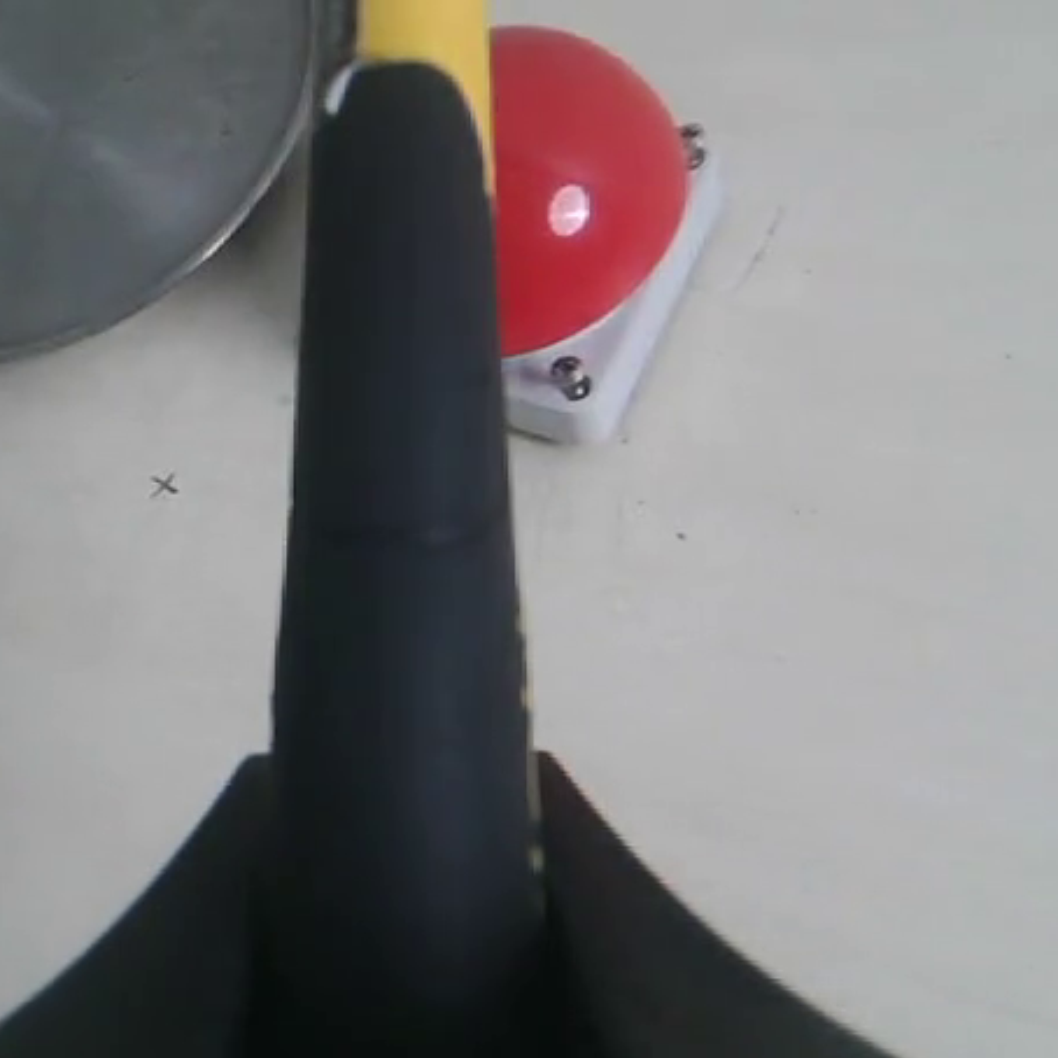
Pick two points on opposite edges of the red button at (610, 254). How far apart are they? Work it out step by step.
Physical size ≈ 9.0 cm
Endpoints: (603, 48), (616, 430)
Size in the image = √((616 - 603)² + (430 - 48)²) = 382 px
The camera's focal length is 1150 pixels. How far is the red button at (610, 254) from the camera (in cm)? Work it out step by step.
Distance = focal length × physical size / size in the image = 1150 × 9.0 / 382 = 27.1 cm
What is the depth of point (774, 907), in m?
0.248
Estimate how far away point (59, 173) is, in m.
0.384
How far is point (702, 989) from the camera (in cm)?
7.1
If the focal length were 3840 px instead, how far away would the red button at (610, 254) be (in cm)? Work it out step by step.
Distance = focal length × physical size / size in the image = 3840 × 9.0 / 382 = 90.5 cm
